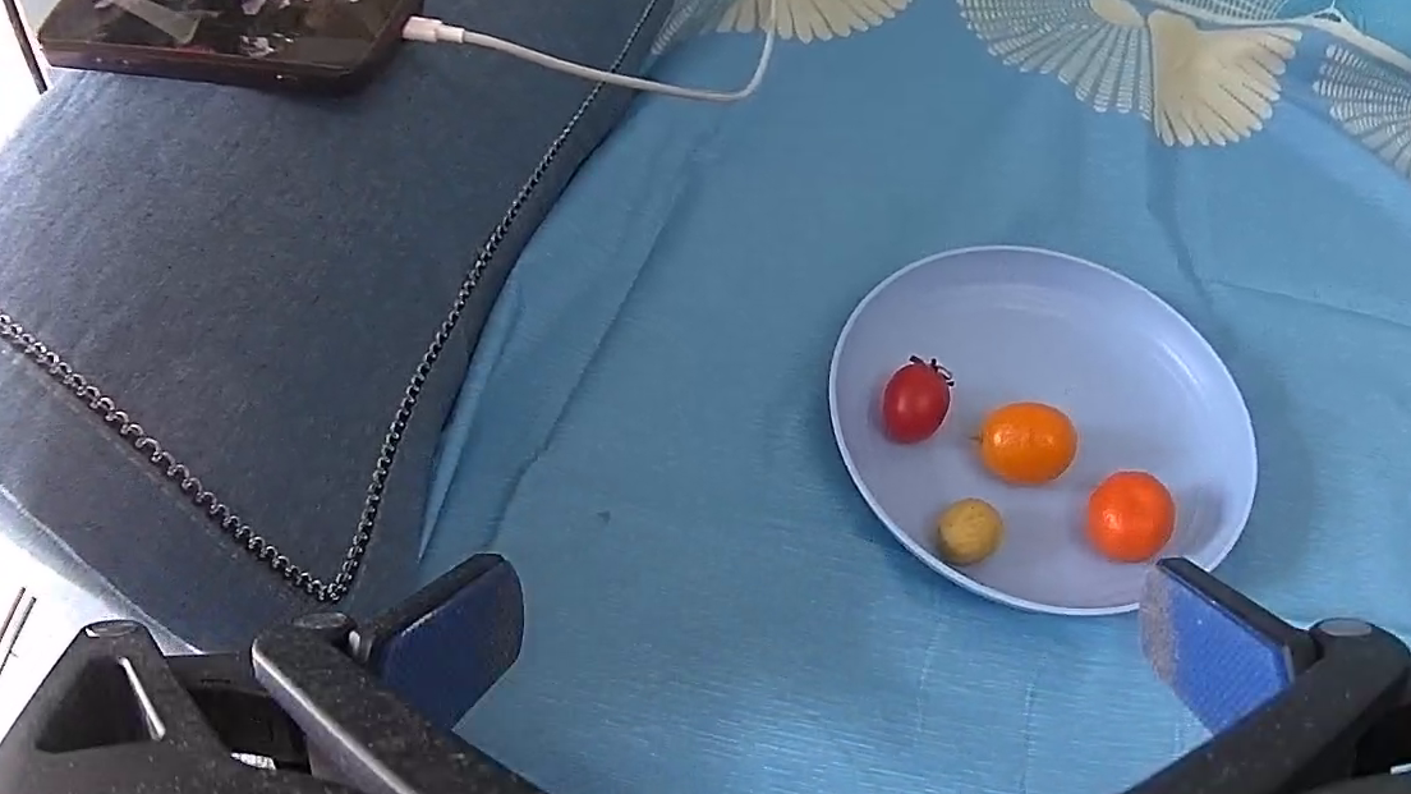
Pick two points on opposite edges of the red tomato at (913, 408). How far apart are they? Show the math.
Real size ~ 3.6 cm
Edge pixels: (907, 444), (922, 360)
Apparent size = sqrt((922 - 907)**2 + (444 - 360)**2) = 85 px
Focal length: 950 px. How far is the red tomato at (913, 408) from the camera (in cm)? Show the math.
Depth = focal length * real size / apparent size = 950 * 3.6 / 85 = 40.2 cm
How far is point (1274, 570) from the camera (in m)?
0.381
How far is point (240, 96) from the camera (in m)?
0.273
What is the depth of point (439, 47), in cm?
33.3
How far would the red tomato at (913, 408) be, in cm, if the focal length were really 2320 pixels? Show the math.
Depth = focal length * real size / apparent size = 2320 * 3.6 / 85 = 98.3 cm
